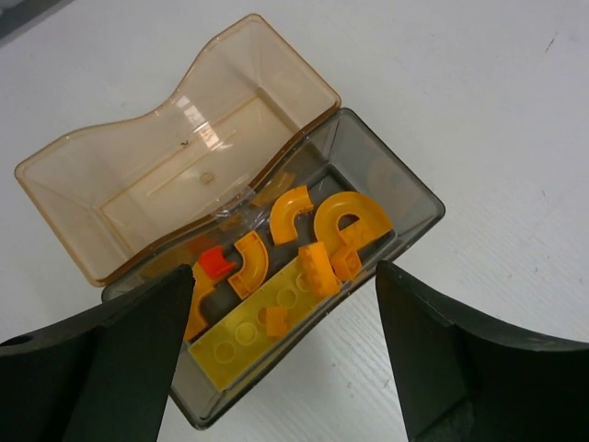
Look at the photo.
From the camera's own point of view, is the smoky dark grey box at (391, 197) toward its right or left?
Options: right | left
Answer:
right
Which side, right or left, should the arm veer to avoid clipping the smoky dark grey box at (391, 197)?
Options: right | left
Answer:
left
